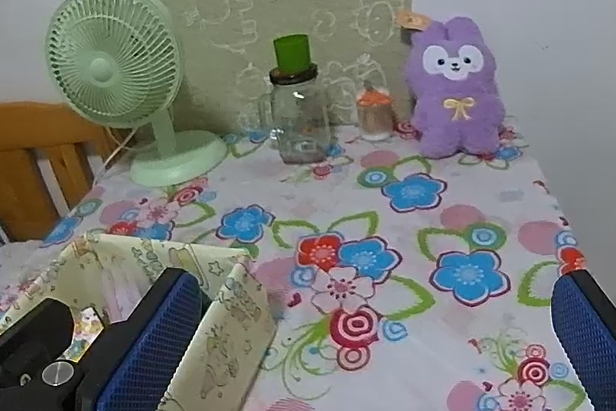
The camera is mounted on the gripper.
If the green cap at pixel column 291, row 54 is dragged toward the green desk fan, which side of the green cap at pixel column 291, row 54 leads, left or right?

left

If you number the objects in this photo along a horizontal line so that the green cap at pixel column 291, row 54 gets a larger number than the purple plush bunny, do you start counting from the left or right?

right

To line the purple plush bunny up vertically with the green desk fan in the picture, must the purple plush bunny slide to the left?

yes

